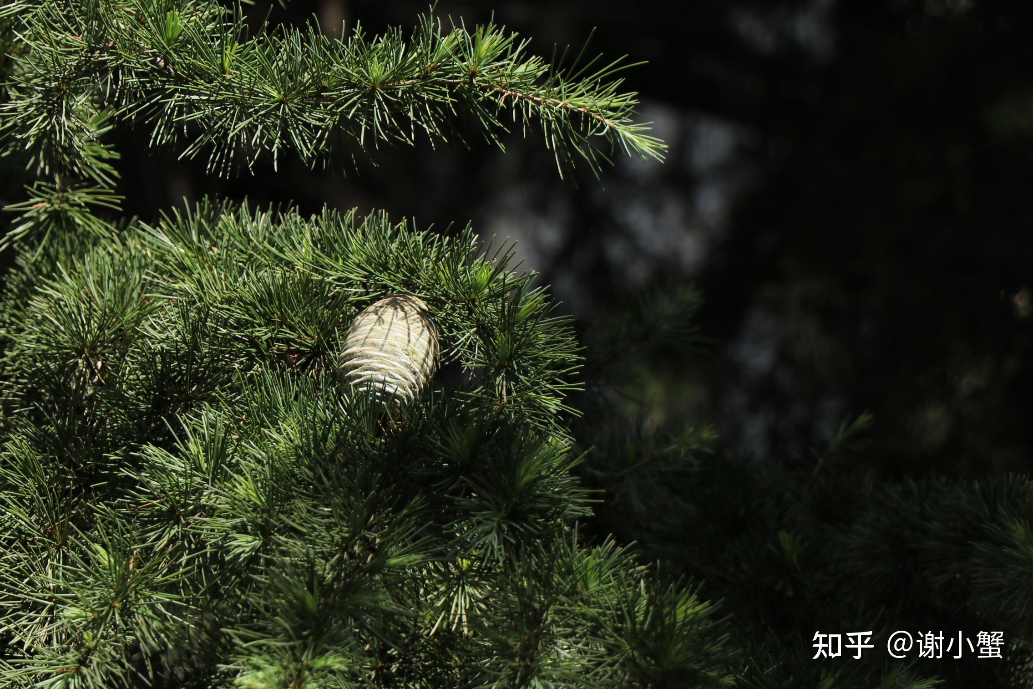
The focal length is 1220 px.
(1) how far away is the upright pine cone at pixel [392, 348] from the camera in this shot
Solution: 79.1 centimeters
(2) Checking: how far is the spot at [285, 348] from my camera right now?
Solution: 86.7 centimeters
(3) am i right that the spot at [60, 221] is further from camera than the spot at [205, 79]
Solution: yep
(4) Q: distance between the spot at [205, 79] and the upright pine cone at pixel [392, 348]?
Solution: 23.0 centimeters
(5) What is the depth value of the spot at [312, 468]?
Solution: 75.4 centimeters
(6) how far away is the spot at [60, 221] from the spot at [285, 348]
Solution: 27.4 centimeters
